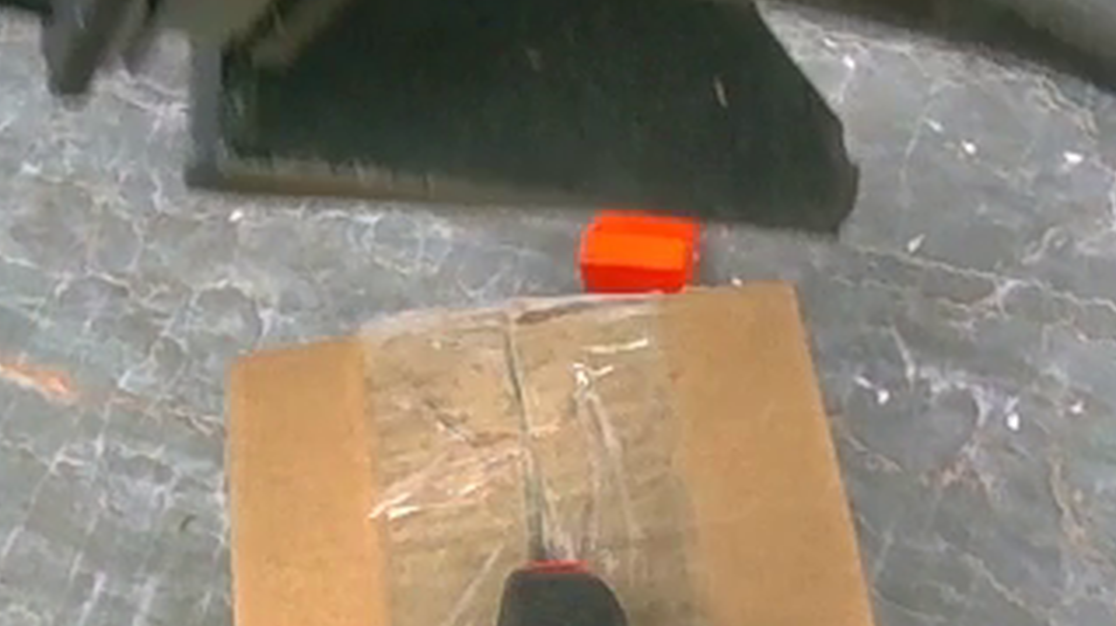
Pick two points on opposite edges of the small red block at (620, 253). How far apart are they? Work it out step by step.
Physical size ≈ 2.9 cm
Opposite edges: (578, 253), (697, 253)
Size in the image = 697 − 578 = 119 px
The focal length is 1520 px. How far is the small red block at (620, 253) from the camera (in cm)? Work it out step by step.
Distance = focal length × physical size ÷ size in the image = 1520 × 2.9 ÷ 119 = 37.0 cm
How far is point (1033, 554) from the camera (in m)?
0.350
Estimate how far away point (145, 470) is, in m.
0.378
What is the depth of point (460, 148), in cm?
16.9
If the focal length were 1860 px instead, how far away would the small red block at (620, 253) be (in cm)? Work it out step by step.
Distance = focal length × physical size ÷ size in the image = 1860 × 2.9 ÷ 119 = 45.3 cm
